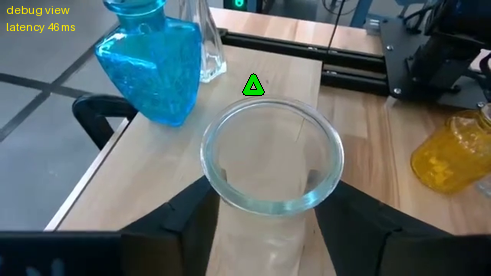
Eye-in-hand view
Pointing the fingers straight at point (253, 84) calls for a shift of 0.4 centimetres left and 1.8 centimetres up.
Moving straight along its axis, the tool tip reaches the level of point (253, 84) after 19.5 centimetres.
